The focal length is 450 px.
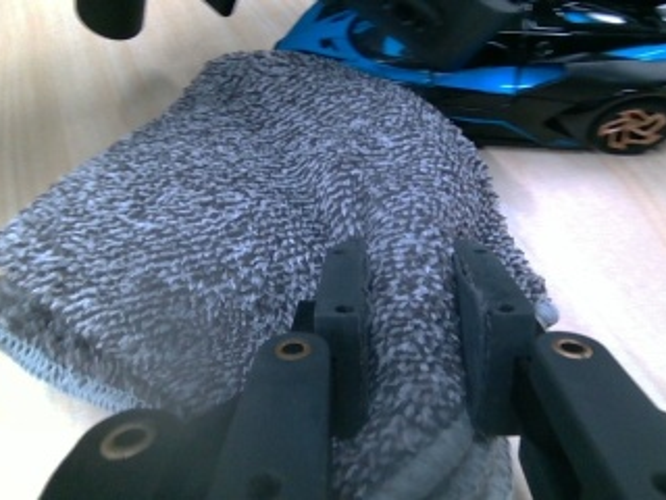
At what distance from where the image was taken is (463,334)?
77 mm

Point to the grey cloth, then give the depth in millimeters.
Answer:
(240, 219), 95 millimeters

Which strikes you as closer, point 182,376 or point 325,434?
point 325,434

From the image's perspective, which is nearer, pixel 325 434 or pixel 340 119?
pixel 325 434

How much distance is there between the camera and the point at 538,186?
5.29 inches

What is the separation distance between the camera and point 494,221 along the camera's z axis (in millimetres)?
108

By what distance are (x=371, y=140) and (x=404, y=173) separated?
0.015 meters

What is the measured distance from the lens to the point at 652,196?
124mm

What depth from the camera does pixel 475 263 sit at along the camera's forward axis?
0.269 feet

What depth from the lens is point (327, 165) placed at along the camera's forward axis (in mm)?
102

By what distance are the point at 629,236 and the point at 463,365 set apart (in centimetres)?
7.9

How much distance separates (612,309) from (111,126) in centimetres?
19.5

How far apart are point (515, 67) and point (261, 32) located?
0.400 ft

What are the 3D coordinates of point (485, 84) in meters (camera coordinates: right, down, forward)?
(0.044, -0.048, 0.128)

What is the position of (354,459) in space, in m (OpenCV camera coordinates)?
(0.003, 0.032, 0.068)

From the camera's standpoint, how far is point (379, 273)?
0.085 m

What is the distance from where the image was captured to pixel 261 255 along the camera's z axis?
9.3cm

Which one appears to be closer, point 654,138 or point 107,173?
point 107,173
